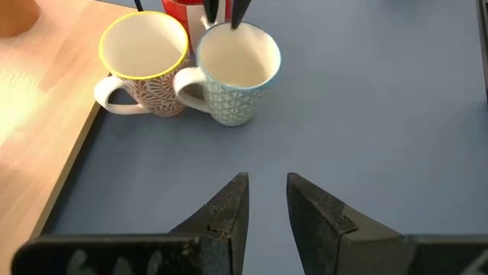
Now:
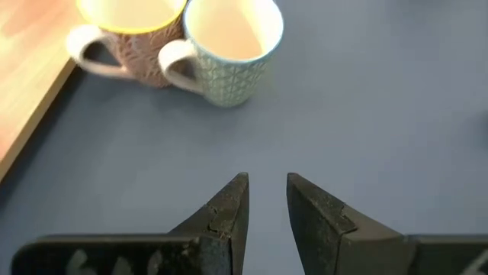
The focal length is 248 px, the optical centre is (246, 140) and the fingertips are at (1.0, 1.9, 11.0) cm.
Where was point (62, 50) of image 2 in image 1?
[89, 95]
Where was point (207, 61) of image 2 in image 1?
[214, 86]
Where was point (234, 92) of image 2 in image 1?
[236, 114]
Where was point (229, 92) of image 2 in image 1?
[231, 114]
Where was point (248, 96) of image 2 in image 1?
[250, 117]
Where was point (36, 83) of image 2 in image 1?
[71, 126]
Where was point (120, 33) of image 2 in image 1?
[136, 80]
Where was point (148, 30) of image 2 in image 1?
[160, 74]
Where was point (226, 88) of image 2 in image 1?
[230, 110]
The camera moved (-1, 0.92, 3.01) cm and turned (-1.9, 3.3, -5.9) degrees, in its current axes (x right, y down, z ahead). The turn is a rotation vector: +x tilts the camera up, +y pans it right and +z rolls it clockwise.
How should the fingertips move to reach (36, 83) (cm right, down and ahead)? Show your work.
In image 1: (71, 126)
Lens distortion: small
Corrected for the turn = (71, 126) rotated by (1.9, -3.3, 5.9) degrees = (51, 97)
Parallax in x = 51 - 36 = 15 px
Pixels from centre = 51 - 246 = -195 px
Depth = (focal length * move right - pixels from centre * move ahead) / parallax = (248 * (-1) - (-195) * 3.01) / 15 = (-248 - (-586.95)) / 15 = 338.95 / 15 = 22.6 cm
Right of the camera ≈ -19.4 cm
Down from the camera ≈ -5.2 cm
Offset = (right, down, depth) - fingertips = (-19.4, -5.2, 22.6) - (1.0, 1.9, 11.0) = (-20.4, -7.1, 11.6) cm
Between the fingers? no
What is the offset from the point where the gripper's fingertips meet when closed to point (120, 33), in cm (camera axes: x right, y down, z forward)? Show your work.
In image 1: (136, 80)
Lens distortion: small
Corrected for the turn = (136, 80) rotated by (1.9, -3.3, 5.9) degrees = (125, 57)
Parallax in y = 57 - 33 = 24 px
Pixels from centre = 57 - 140 = -83 px
Depth = (focal length * move down - pixels from centre * move ahead) / parallax = (248 * 0.92 - (-83) * 3.01) / 24 = (228.16 - (-249.83)) / 24 = 477.99 / 24 = 19.9 cm
Right of the camera = (x - centre x) * depth / focal length = (120 - 246) * 19.9 / 248 = -10.1 cm
Down from the camera = (y - centre y) * depth / focal length = (33 - 140) * 19.9 / 248 = -8.6 cm
Offset = (right, down, depth) - fingertips = (-10.1, -8.6, 19.9) - (1.0, 1.9, 11.0) = (-11.1, -10.5, 8.9) cm
Between the fingers? no
